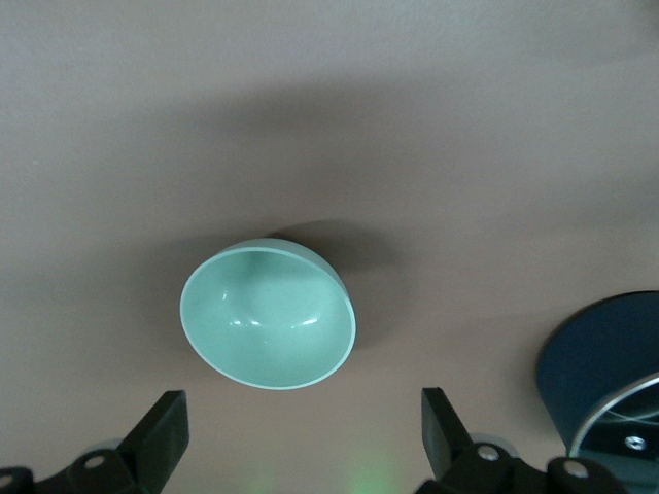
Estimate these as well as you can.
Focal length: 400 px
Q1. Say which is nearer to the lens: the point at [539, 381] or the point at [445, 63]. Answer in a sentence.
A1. Of the point at [539, 381] and the point at [445, 63], the one in front from the camera's view is the point at [445, 63].

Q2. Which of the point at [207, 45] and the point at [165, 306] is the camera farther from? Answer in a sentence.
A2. Of the pair the point at [207, 45] and the point at [165, 306], the one farther out is the point at [165, 306].

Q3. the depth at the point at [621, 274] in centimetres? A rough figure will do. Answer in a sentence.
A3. The point at [621, 274] has a depth from the camera of 32 centimetres.

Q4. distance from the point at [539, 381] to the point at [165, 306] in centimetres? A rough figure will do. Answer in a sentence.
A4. In the real scene, the point at [539, 381] and the point at [165, 306] are separated by 35 centimetres, point to point.

